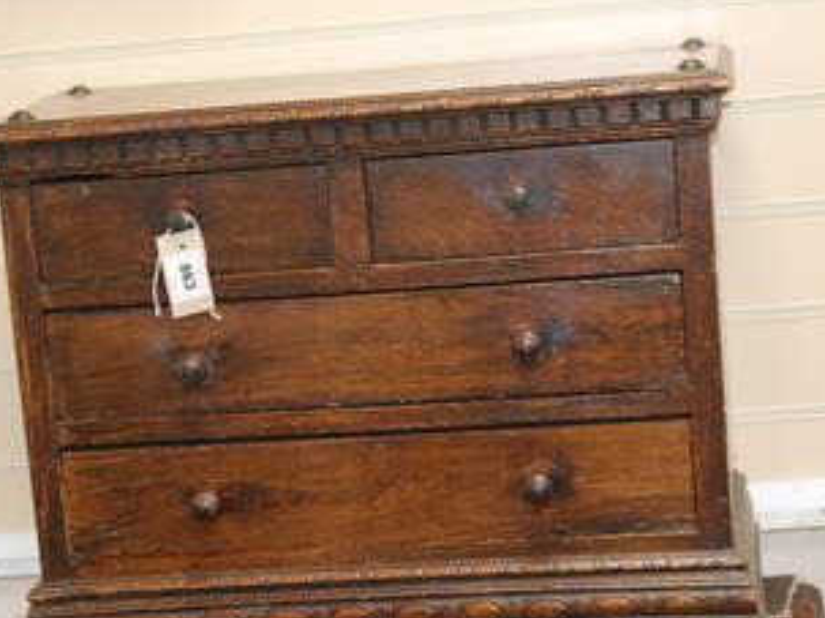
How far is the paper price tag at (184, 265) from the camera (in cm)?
211.5
